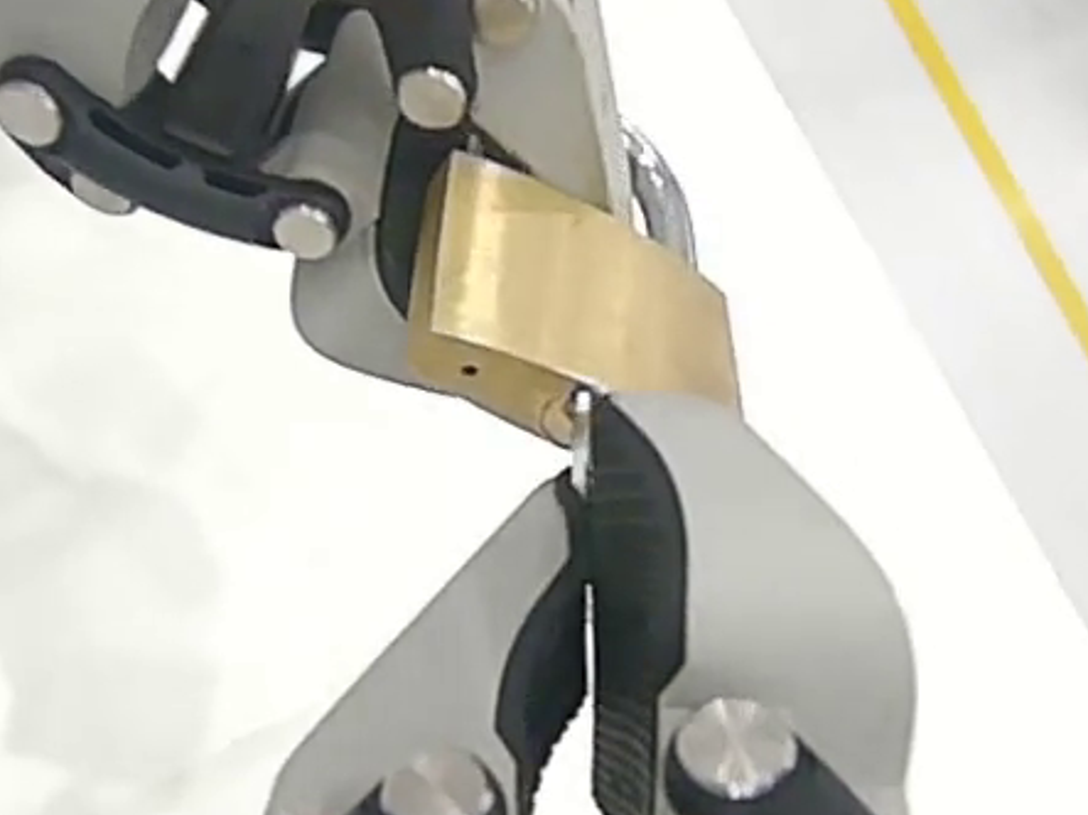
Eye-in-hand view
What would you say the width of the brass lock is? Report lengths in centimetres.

Maybe 2.8cm.

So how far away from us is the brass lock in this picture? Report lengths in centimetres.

It's about 14.4cm away.

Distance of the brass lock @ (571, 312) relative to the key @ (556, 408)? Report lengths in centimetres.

Estimated: 1.2cm.

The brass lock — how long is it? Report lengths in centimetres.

My estimate is 4.4cm.

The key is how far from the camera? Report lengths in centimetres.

I'd say 14.8cm.

